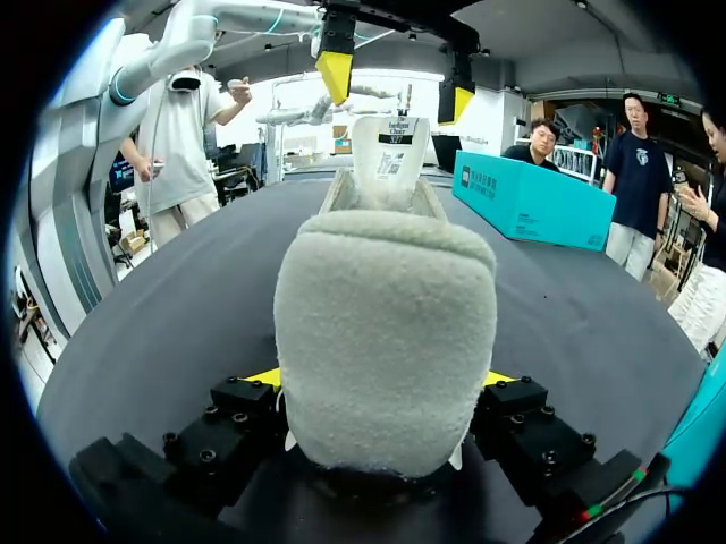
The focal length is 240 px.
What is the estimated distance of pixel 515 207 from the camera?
343mm

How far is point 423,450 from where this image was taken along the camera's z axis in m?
0.053

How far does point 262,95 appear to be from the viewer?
3.068 meters

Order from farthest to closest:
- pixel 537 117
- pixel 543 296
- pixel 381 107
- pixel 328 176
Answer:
pixel 537 117
pixel 381 107
pixel 328 176
pixel 543 296

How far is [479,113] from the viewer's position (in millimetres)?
3582

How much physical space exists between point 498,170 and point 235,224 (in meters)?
0.518

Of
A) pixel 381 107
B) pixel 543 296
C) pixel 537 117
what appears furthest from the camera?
pixel 537 117

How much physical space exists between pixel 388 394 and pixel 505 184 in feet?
1.431

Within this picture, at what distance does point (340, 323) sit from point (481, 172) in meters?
0.531

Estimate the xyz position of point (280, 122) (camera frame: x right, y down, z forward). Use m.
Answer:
(-0.802, -1.252, 1.489)

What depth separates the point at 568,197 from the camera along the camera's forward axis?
32.0 cm

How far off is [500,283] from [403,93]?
1.631 m

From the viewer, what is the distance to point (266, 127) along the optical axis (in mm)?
1541

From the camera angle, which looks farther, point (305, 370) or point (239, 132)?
point (239, 132)

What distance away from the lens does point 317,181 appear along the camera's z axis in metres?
0.791

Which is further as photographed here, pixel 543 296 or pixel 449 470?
pixel 543 296

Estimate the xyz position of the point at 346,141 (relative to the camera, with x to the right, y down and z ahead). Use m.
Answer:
(-0.612, -2.463, 3.720)

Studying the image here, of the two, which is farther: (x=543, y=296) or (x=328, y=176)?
(x=328, y=176)

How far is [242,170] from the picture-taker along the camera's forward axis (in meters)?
1.683

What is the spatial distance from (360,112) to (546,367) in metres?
2.573

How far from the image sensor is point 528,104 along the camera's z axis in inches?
127.45

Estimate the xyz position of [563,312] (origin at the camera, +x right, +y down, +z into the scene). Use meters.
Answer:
(0.198, 0.036, 0.203)

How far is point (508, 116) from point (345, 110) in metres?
3.753
